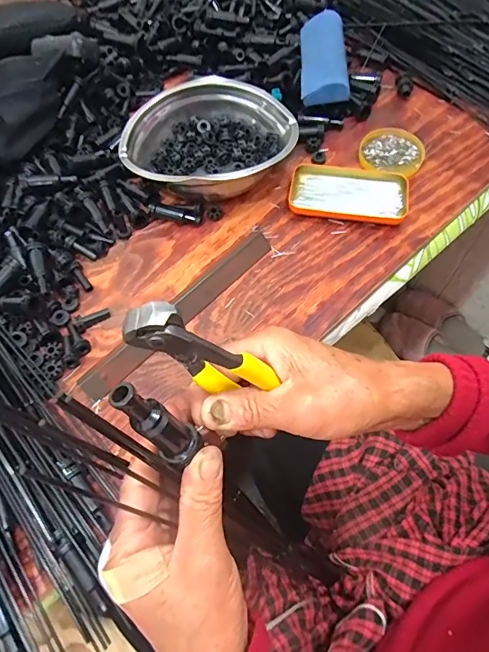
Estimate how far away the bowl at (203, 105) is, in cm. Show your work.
Edges: (120, 139), (298, 139)
Actual size ≈ 22.9 cm
Size in pixels = 298 - 120 = 178 px
Focal length ≈ 440 px
Depth = focal length · actual size / size in pixels = 440 · 22.9 / 178 = 56.6 cm
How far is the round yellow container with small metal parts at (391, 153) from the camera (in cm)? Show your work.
Edges: (357, 154), (425, 153)
Actual size ≈ 9.0 cm
Size in pixels = √((425 - 357)² + (154 - 153)²) = 68 px
Depth = focal length · actual size / size in pixels = 440 · 9.0 / 68 = 58.2 cm
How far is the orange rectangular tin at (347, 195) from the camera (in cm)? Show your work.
Edges: (289, 188), (408, 201)
Actual size ≈ 15.0 cm
Size in pixels = √((408 - 289)² + (201 - 188)²) = 120 px
Depth = focal length · actual size / size in pixels = 440 · 15.0 / 120 = 55.0 cm
